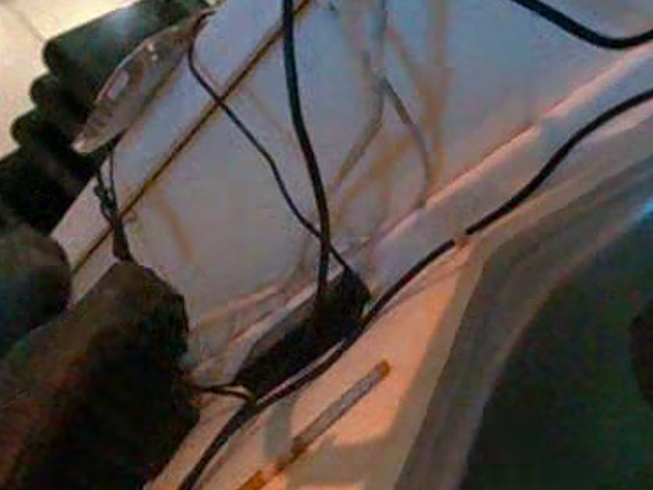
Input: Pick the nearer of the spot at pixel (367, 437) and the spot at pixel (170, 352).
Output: the spot at pixel (170, 352)
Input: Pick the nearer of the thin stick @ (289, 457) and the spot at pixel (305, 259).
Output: the thin stick @ (289, 457)
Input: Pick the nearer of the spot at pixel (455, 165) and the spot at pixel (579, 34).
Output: the spot at pixel (579, 34)
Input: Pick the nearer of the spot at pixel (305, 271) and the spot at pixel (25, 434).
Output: the spot at pixel (25, 434)
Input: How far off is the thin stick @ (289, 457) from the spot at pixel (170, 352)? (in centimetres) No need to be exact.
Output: ~38 centimetres
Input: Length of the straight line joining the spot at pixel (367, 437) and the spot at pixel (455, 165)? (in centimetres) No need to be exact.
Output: ~21 centimetres
